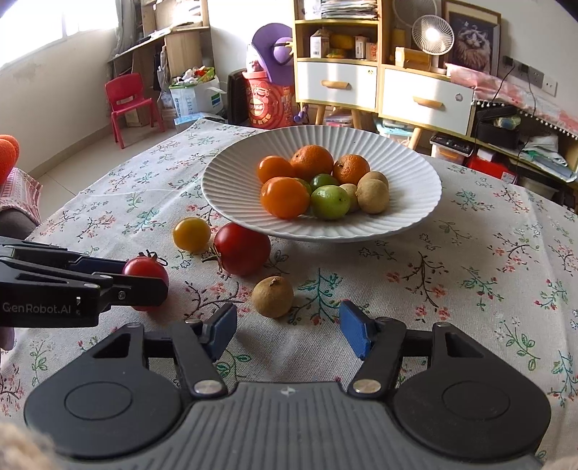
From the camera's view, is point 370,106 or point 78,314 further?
point 370,106

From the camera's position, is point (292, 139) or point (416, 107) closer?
point (292, 139)

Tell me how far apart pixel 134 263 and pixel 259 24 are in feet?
5.363

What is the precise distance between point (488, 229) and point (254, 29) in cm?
164.4

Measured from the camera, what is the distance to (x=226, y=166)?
0.247 meters

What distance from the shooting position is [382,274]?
0.180m

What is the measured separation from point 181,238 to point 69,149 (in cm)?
235.8

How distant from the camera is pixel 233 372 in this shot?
138 millimetres

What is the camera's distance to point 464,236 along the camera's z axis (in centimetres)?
20.4

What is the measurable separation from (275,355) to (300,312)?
32mm

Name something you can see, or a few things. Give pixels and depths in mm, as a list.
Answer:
- yellow tomato (191, 233): 204 mm
- brown longan (273, 296): 153 mm
- white ribbed plate (397, 173): 240 mm
- bigger red tomato (242, 248): 174 mm

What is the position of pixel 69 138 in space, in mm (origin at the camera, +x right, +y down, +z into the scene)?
(-1828, -906, 1576)

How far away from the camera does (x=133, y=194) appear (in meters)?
0.297

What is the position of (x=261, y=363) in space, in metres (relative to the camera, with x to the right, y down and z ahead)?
(-0.014, 0.066, 0.141)

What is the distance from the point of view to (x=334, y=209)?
0.190 metres

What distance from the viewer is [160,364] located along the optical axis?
13.5 centimetres

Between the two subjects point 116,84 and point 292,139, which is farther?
point 116,84

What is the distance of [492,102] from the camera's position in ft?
2.166
